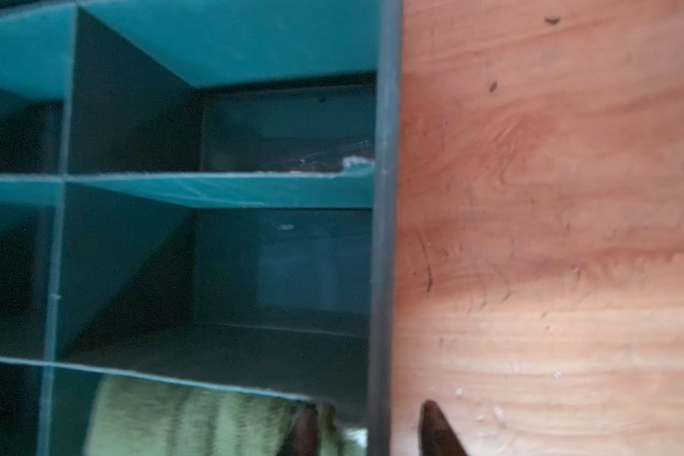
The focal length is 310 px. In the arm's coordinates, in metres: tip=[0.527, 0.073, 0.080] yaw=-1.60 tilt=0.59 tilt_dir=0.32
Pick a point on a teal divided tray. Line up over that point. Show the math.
Teal divided tray: at (125, 246)
Going straight down, the gripper lands at: (395, 360)
Error right in the picture ≈ -0.108 m
Error up in the picture ≈ 0.052 m
Picture right, in the arm's axes = (cos(yaw), sin(yaw)) = (cos(-1.60), sin(-1.60)) = (-0.029, -1.000)
Picture up, in the arm's axes = (-sin(yaw), cos(yaw)) = (1.000, -0.029)
Move = error right · picture right + error up · picture up = -0.108 · (-0.029, -1.000) + 0.052 · (1.000, -0.029) = (0.055, 0.106) m
New position = tip + move = (0.527, 0.073) + (0.055, 0.106) = (0.582, 0.179) m
Distance to move = √(0.055² + 0.106²) = 0.119 m
Lined up to begin with (within 0.02 m)? 0.119 ≥ 0.02, so no
